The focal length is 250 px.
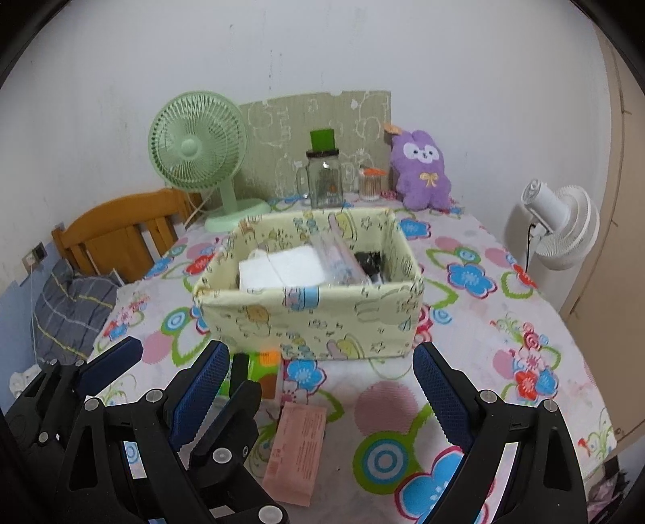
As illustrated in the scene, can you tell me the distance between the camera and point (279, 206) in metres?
0.613

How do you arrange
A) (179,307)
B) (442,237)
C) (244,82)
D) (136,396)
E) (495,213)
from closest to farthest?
1. (136,396)
2. (179,307)
3. (442,237)
4. (244,82)
5. (495,213)

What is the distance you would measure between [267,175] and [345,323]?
0.560 m

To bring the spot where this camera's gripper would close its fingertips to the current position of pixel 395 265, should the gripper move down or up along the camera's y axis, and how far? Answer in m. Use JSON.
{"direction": "up", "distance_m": 0.047}

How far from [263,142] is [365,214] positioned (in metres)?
0.445

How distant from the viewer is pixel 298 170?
0.627 meters

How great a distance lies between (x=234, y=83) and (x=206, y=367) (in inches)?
26.84

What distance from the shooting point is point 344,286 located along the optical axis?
0.182m

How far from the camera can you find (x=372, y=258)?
297 mm

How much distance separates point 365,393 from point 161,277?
413 millimetres

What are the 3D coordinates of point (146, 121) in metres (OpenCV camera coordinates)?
(-0.524, -0.466, 0.499)

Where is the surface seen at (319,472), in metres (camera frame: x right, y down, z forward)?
(-0.001, 0.156, 0.152)

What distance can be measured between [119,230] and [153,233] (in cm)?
17.2

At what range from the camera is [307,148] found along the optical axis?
590 millimetres

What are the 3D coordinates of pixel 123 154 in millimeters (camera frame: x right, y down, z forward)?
(-646, -400, 546)

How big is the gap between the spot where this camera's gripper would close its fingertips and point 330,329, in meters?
0.081

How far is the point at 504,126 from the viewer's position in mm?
486

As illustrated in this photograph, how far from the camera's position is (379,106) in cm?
51.3

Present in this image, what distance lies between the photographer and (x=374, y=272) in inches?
11.74

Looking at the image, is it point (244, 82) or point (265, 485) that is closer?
point (265, 485)

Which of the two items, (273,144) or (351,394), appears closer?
(351,394)

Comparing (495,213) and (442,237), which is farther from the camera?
(495,213)

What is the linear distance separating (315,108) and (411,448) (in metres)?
0.679

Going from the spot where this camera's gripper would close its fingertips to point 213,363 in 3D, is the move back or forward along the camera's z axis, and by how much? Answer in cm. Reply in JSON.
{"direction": "back", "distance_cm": 3.5}

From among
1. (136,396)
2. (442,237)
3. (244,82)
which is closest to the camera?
(136,396)

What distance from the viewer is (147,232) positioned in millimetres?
724

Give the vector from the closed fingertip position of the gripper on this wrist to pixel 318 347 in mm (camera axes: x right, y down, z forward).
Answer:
(-3, 30, 96)
